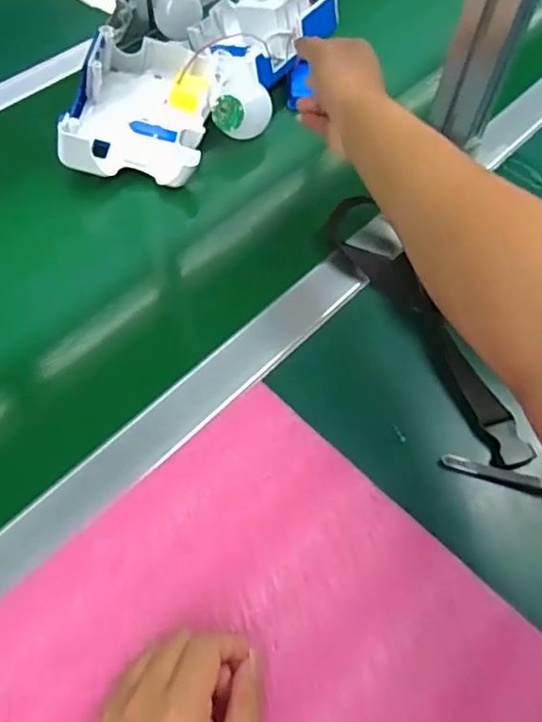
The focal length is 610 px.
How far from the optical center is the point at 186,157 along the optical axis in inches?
22.39

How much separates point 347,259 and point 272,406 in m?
0.169

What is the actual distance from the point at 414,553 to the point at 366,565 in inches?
1.34

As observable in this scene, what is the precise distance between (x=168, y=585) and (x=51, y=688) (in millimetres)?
87

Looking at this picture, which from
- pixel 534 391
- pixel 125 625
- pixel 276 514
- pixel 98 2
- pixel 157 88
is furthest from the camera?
pixel 98 2

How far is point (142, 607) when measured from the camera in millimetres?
400

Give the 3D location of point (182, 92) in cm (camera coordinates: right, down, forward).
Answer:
(-10.1, -30.2, 65.5)

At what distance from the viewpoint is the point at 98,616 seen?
1.287ft

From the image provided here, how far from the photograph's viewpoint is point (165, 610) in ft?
1.313

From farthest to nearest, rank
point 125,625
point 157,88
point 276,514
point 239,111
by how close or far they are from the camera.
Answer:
point 157,88
point 239,111
point 276,514
point 125,625

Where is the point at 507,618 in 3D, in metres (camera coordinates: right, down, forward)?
(0.143, 0.156, 0.409)

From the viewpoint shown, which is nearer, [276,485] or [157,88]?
[276,485]

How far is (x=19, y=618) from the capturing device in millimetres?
381

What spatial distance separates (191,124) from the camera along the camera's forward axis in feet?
2.045

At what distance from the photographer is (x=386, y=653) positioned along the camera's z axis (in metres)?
0.393

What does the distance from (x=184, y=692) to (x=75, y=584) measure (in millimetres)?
112

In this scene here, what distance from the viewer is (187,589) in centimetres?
40.7

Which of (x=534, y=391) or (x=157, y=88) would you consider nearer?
(x=534, y=391)

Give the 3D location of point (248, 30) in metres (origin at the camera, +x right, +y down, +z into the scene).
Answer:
(-0.028, -0.393, 0.691)

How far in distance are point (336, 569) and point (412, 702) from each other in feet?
0.263

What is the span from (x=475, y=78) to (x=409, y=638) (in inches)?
16.11

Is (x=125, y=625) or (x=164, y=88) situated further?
(x=164, y=88)

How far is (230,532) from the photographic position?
0.425m
